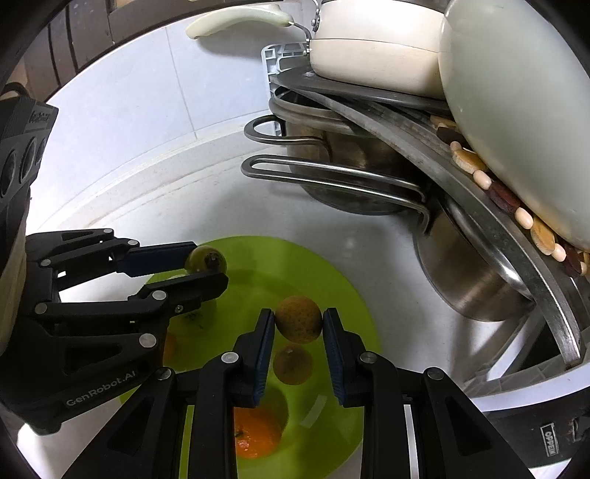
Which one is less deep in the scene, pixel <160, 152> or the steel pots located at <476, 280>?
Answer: the steel pots located at <476, 280>
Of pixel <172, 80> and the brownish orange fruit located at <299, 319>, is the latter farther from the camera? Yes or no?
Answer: no
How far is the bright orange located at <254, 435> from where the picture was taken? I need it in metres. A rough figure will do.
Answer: roughly 0.10 m
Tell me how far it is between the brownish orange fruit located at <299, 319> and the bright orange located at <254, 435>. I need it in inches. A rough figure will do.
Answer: roughly 3 in
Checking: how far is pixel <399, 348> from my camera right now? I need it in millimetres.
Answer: roughly 157 mm
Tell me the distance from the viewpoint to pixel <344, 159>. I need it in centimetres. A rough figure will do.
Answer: roughly 18 cm
